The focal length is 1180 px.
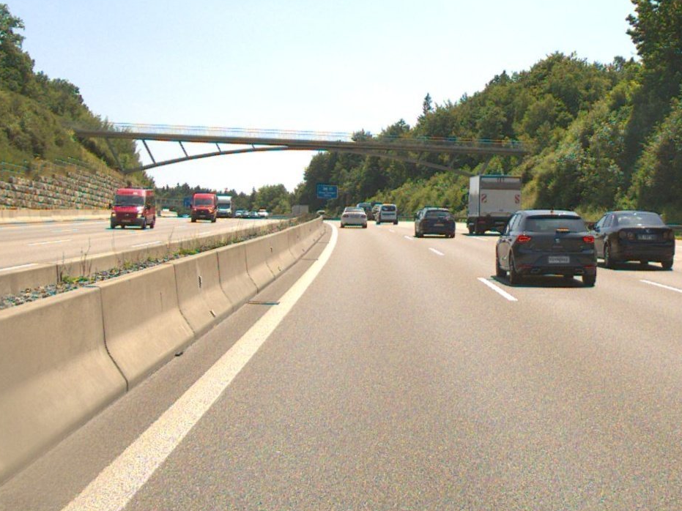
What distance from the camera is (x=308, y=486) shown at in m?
6.52

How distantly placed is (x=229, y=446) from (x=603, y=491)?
245cm

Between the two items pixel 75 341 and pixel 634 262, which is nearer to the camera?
pixel 75 341

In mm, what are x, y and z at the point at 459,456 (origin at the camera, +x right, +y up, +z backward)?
(735, -1186, -7355)

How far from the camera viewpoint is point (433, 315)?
1657 cm

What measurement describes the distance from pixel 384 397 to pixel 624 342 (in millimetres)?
4791

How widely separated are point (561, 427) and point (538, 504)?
205 cm

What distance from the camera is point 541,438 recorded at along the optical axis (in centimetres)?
794

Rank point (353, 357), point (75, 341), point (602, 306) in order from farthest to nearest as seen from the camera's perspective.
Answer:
1. point (602, 306)
2. point (353, 357)
3. point (75, 341)

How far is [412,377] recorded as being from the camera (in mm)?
10654

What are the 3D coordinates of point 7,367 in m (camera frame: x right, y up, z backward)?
(-1.96, -0.62, -7.14)

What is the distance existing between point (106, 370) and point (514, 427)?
10.4ft

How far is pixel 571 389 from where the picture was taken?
992cm

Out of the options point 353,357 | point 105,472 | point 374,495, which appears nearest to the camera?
point 374,495

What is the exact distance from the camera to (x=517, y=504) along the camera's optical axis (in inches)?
239

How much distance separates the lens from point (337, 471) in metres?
6.87

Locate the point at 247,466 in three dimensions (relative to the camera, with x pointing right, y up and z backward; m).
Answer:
(-0.54, -1.18, -7.05)

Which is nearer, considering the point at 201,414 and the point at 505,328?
the point at 201,414

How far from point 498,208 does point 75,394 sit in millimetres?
56512

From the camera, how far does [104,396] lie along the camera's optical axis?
8.81m

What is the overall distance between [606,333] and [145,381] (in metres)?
6.42

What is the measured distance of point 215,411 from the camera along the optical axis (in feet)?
29.1

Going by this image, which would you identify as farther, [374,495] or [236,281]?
[236,281]
